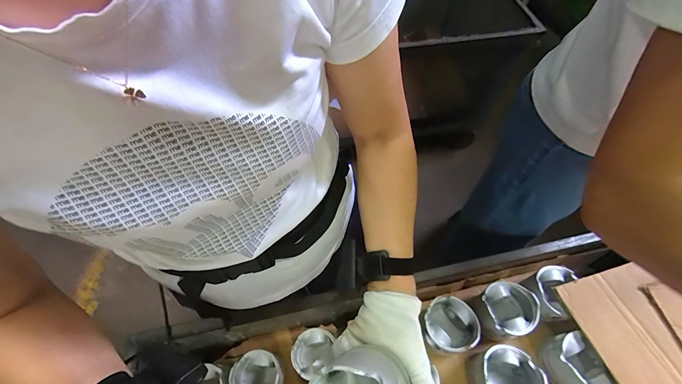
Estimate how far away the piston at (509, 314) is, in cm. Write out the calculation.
Edges: (470, 305), (540, 305)
True size ~ 13.2 cm
Size in pixels = 540 - 470 = 70 px
Focal length ~ 300 px
Depth = focal length * true size / size in pixels = 300 * 13.2 / 70 = 56.6 cm
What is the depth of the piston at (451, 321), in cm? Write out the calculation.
Edges: (421, 325), (480, 325)
True size ~ 10.9 cm
Size in pixels = 480 - 421 = 59 px
Depth = focal length * true size / size in pixels = 300 * 10.9 / 59 = 55.4 cm
